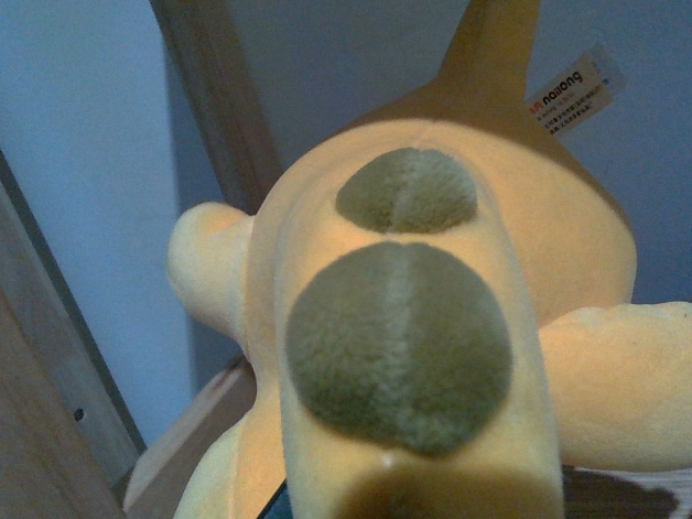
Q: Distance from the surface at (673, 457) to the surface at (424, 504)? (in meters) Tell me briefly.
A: distance from the surface at (424, 504) to the surface at (673, 457) is roughly 0.070 m
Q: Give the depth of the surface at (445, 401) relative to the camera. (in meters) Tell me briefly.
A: The estimated depth of the surface at (445, 401) from the camera is 0.065 m.
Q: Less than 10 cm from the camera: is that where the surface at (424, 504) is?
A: yes
